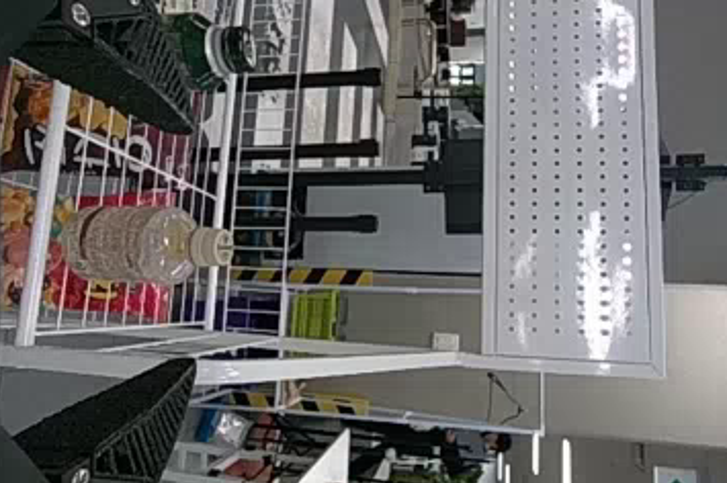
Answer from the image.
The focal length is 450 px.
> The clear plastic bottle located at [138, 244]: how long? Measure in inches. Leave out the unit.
5.1
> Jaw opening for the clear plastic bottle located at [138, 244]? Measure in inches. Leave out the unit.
2.3
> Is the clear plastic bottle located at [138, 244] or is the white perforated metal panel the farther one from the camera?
white perforated metal panel
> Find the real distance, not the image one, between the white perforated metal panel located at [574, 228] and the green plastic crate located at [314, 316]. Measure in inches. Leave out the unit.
60.9
